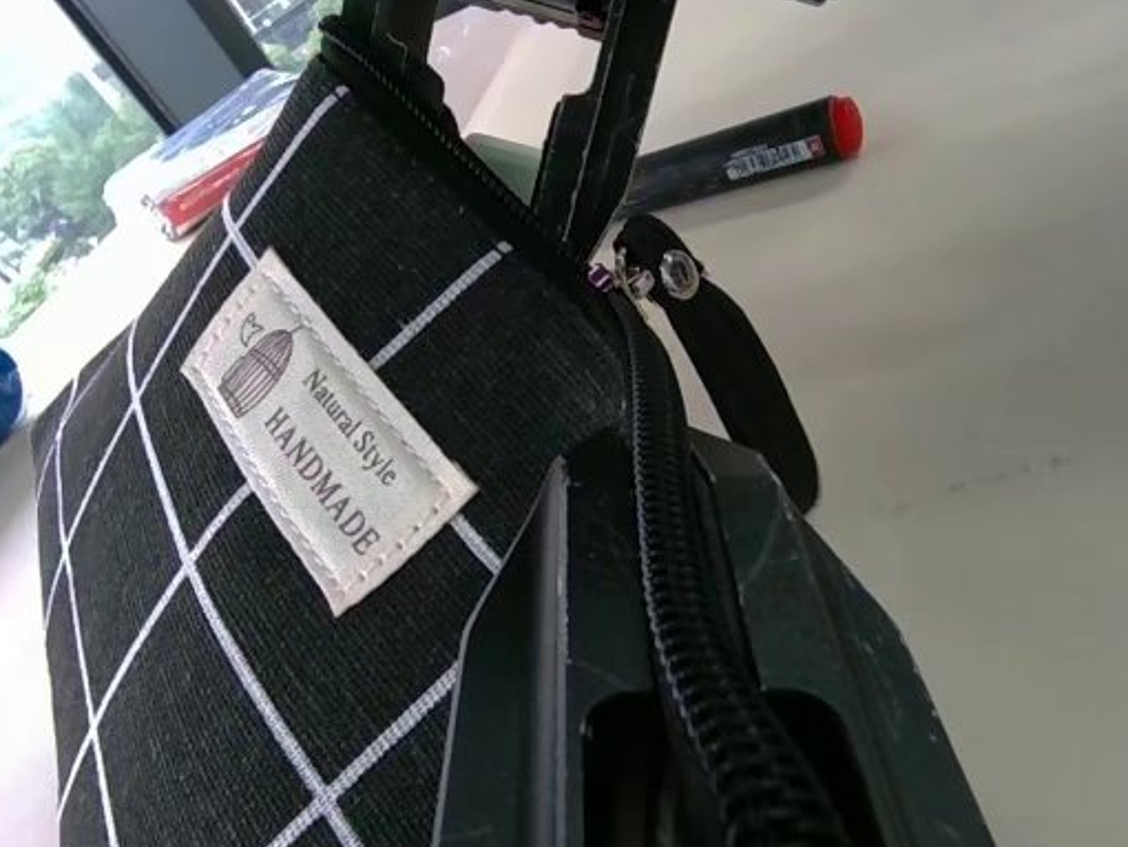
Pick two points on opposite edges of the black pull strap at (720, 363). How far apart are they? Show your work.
Physical span ~ 1.1 cm
Opposite edges: (700, 377), (757, 339)
Span in pixels = sqrt((757 - 700)**2 + (377 - 339)**2) = 69 px
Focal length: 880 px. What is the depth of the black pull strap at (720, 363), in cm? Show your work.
Depth = focal length * physical span / span in pixels = 880 * 1.1 / 69 = 14.0 cm
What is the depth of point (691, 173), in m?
0.26
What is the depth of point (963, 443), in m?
0.16
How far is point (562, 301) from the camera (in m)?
0.12
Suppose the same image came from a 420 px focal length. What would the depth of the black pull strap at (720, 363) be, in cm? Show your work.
Depth = focal length * physical span / span in pixels = 420 * 1.1 / 69 = 6.7 cm
